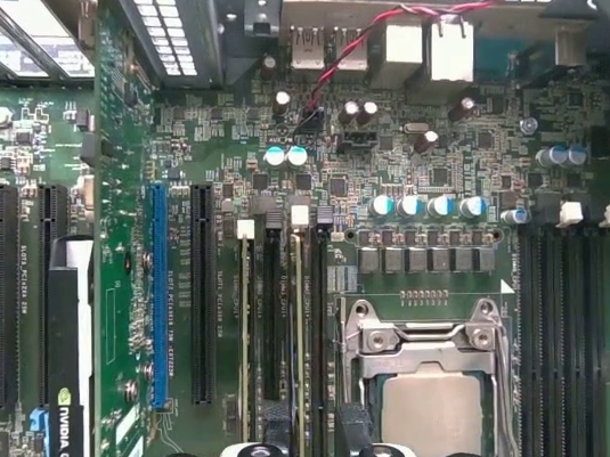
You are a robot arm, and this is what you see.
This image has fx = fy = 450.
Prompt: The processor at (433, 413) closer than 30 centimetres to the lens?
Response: yes

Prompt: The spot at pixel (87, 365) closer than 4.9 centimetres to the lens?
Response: no

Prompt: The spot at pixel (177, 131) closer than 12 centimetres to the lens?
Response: no

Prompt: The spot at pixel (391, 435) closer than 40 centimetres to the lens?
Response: yes

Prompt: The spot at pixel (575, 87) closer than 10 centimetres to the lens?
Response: no

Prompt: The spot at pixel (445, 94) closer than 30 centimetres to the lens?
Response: yes

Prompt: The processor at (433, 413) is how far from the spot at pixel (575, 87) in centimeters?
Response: 16.1 centimetres

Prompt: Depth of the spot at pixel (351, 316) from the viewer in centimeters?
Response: 19.5 centimetres

